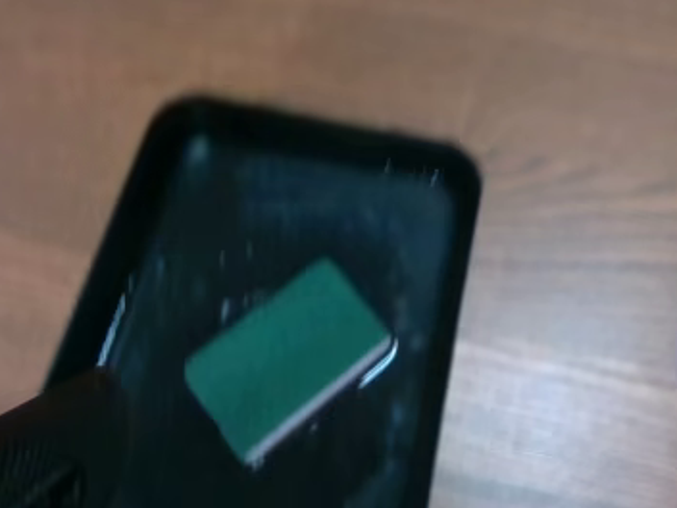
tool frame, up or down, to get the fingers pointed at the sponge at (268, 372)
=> down
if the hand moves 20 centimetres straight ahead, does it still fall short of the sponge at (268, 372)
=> nope
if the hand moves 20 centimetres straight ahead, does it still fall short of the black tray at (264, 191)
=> yep
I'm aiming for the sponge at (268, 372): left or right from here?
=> left
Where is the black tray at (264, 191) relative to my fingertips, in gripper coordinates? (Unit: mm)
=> left: 97 millimetres, down: 93 millimetres, forward: 254 millimetres
